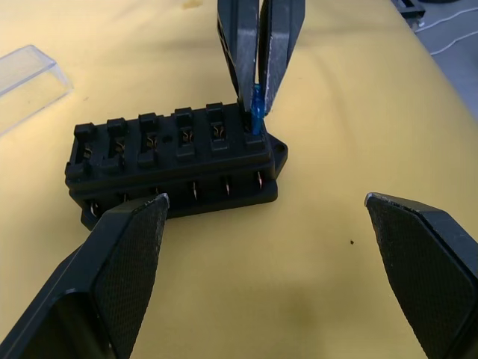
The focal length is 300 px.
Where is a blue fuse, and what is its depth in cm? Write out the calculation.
Pixel: (258, 108)
Edge pixels: (258, 84), (258, 134)
Apparent span = 134 - 84 = 50 px
Physical span: about 2.0 cm
Depth = focal length * physical span / apparent span = 300 * 2.0 / 50 = 12.0 cm
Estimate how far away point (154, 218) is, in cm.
9.1
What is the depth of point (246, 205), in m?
0.140
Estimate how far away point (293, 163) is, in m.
0.153
